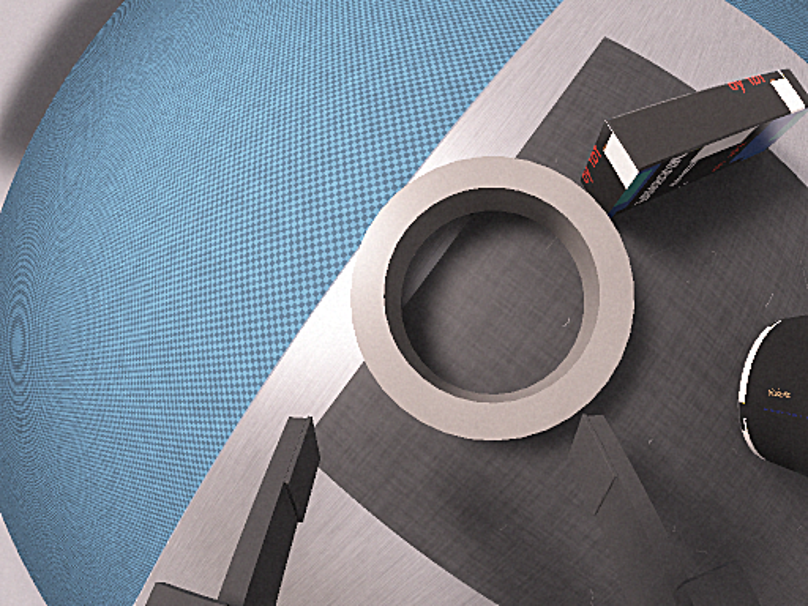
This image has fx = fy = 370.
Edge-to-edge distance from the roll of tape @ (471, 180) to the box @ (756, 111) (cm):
0.7 cm
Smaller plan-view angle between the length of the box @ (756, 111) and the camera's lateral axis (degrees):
21°
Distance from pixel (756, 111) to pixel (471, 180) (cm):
12.1 cm
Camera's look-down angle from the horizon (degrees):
74°
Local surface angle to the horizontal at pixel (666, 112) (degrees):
0°
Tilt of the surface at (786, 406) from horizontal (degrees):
90°
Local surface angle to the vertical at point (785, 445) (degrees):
0°
